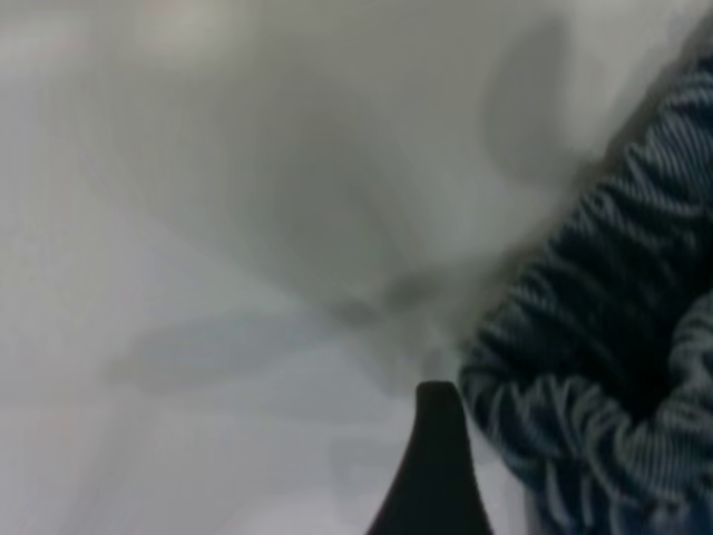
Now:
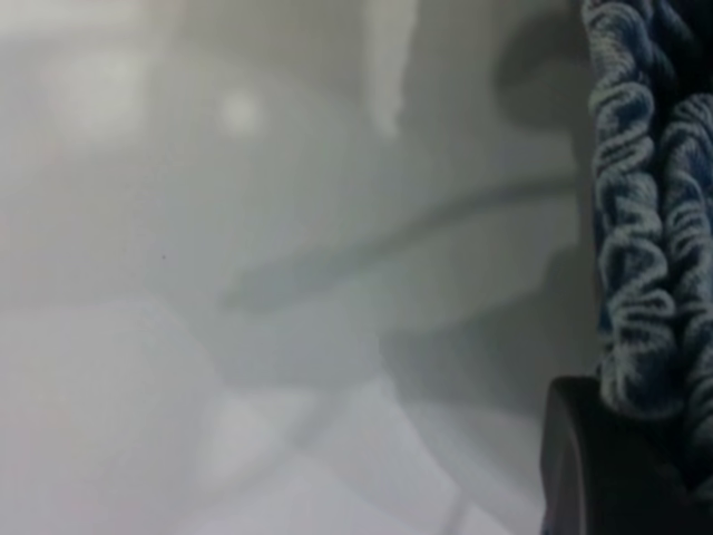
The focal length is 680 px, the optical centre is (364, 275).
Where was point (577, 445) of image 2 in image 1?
on the gripper
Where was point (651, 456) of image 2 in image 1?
on the gripper
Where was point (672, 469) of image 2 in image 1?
on the gripper
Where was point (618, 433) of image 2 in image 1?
on the gripper
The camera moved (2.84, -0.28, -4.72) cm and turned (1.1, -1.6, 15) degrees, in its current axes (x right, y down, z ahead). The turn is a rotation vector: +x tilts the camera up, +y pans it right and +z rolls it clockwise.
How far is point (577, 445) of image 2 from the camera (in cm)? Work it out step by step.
In image 1: it moves with the camera, so can't triangulate
Estimated depth ≈ 10.3 cm
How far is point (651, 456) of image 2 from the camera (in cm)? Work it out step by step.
In image 1: it moves with the camera, so can't triangulate
Estimated depth ≈ 10.2 cm
